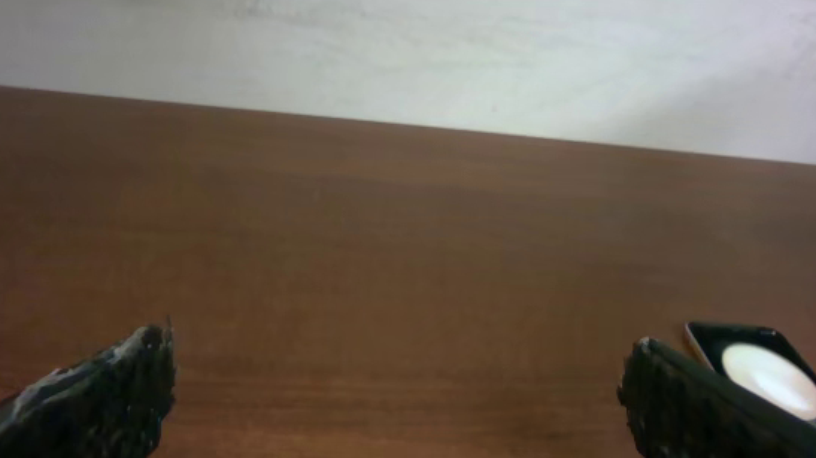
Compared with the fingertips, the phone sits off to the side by 0.24 meters right.
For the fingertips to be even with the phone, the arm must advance 0.18 meters.
